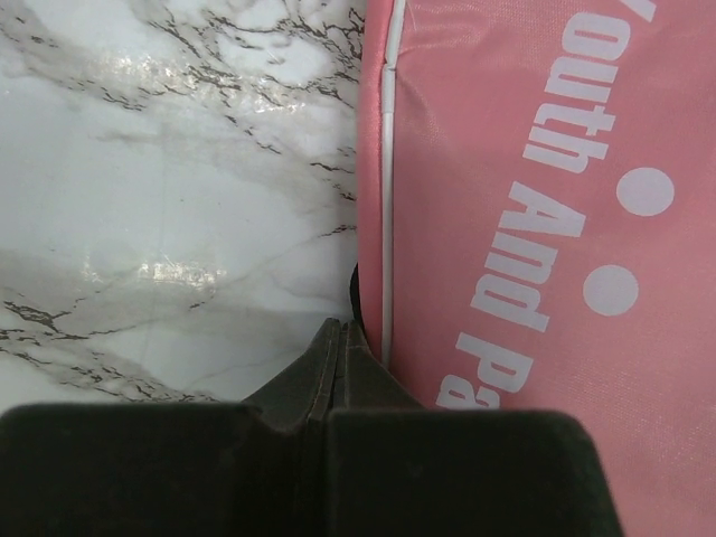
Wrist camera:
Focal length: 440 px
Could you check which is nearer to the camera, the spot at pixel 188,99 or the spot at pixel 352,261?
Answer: spot at pixel 188,99
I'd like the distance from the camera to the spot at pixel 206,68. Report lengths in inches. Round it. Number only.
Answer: 5
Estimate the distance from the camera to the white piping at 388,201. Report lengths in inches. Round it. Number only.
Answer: 5
